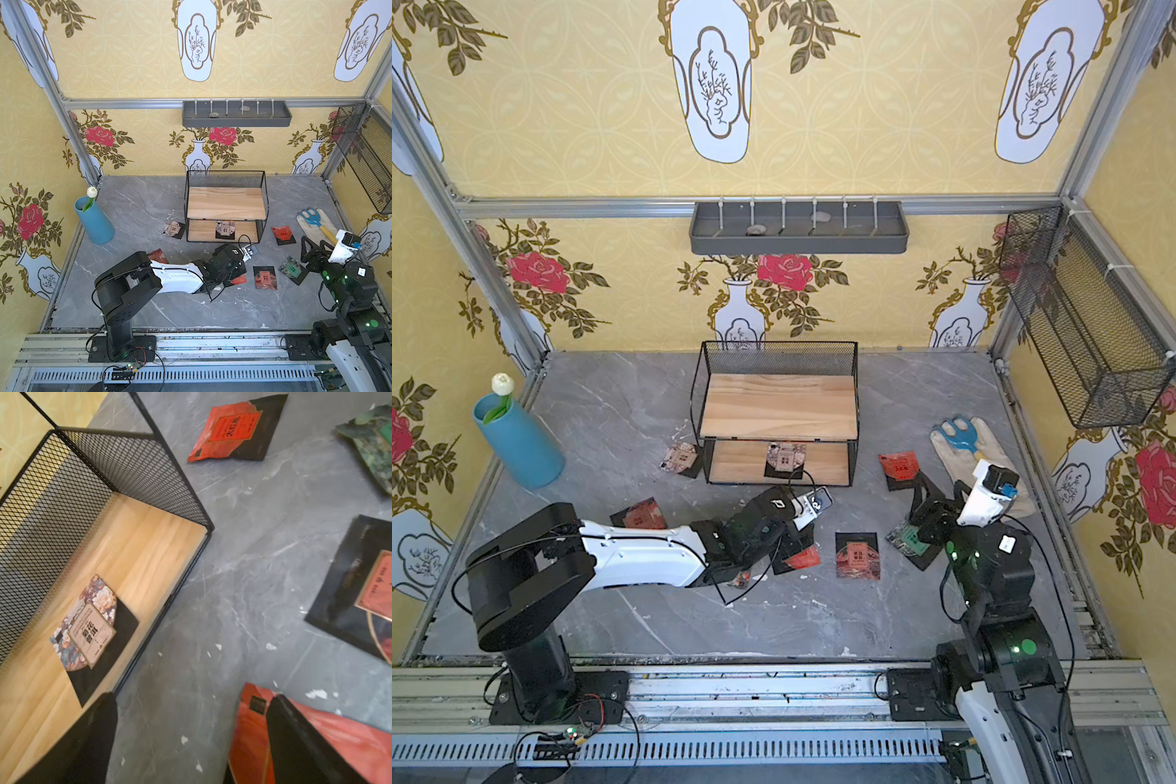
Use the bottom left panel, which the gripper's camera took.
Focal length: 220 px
[request] Give the two-axis move, ignoring depth, that centers the gripper on the crumpled red tea bag at (348, 741). Use centimetres. Tell me briefly.
[reply] I'd say 8 cm right and 3 cm down.
[request] What's the z-distance of the crumpled red tea bag at (348, 741) from the camera in centimetres? Tell me briefly.
[reply] It's roughly 12 cm from the lens.
[request] Is the separation between the beige tea bag at (89, 627) and the tool tip below 30 cm? (Y/N)
[reply] Y
